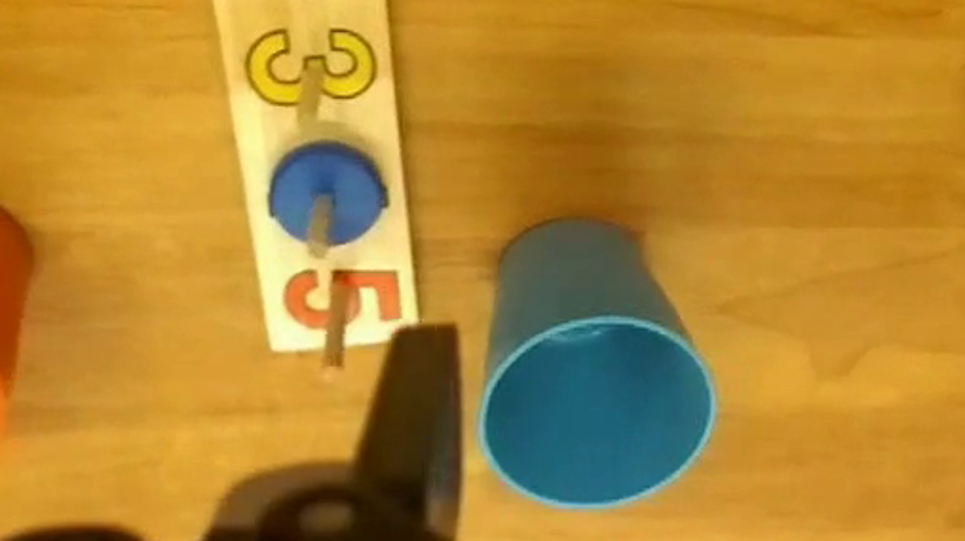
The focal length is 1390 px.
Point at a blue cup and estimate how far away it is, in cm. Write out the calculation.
Location: (601, 390)
Edges: (586, 508), (620, 227)
Size in pixels = √((620 - 586)² + (508 - 227)²) = 283 px
True size ≈ 10.0 cm
Distance = focal length · true size / size in pixels = 1390 · 10.0 / 283 = 49.1 cm
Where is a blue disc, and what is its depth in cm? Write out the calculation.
Location: (323, 167)
Edges: (269, 185), (386, 199)
Size in pixels = √((386 - 269)² + (199 - 185)²) = 118 px
True size ≈ 3.9 cm
Distance = focal length · true size / size in pixels = 1390 · 3.9 / 118 = 45.9 cm
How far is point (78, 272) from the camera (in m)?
0.495
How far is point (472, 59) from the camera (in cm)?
47.2
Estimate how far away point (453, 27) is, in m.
0.466
